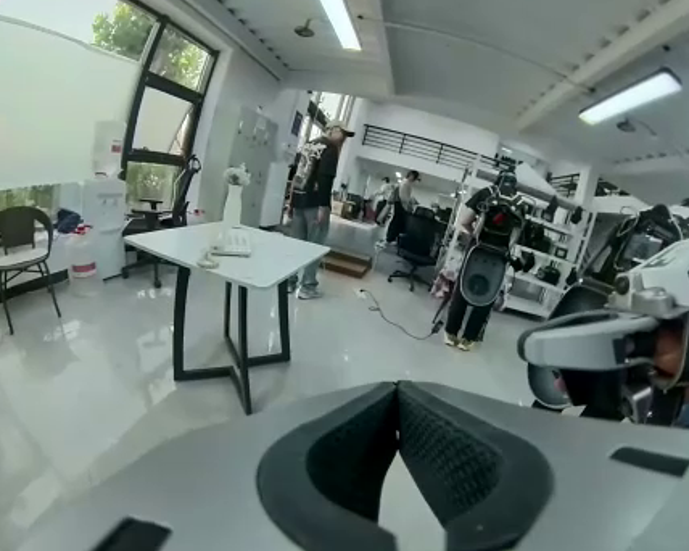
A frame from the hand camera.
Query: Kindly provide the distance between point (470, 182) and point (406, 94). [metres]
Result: 1.71 m
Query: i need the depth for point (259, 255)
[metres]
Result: 1.00 m
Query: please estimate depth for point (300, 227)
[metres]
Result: 2.19 m
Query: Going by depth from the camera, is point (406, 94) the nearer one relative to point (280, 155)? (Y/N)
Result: Y
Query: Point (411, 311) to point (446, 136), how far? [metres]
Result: 4.00 m
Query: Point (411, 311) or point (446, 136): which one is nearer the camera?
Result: Point (411, 311)
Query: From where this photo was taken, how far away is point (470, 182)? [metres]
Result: 2.73 m
